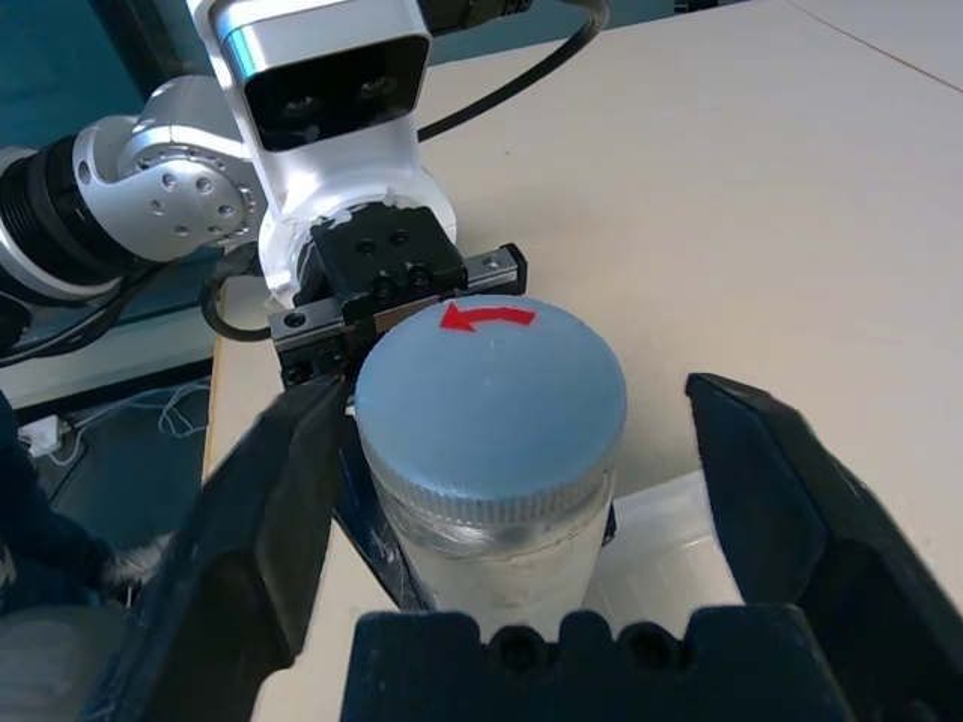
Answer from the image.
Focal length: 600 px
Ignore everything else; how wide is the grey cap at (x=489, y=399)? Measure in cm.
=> 5.0
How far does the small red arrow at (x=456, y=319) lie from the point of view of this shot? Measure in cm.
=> 12.5
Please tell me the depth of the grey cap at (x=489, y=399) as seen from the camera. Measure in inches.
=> 4.3
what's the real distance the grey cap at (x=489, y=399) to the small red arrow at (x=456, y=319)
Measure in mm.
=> 23
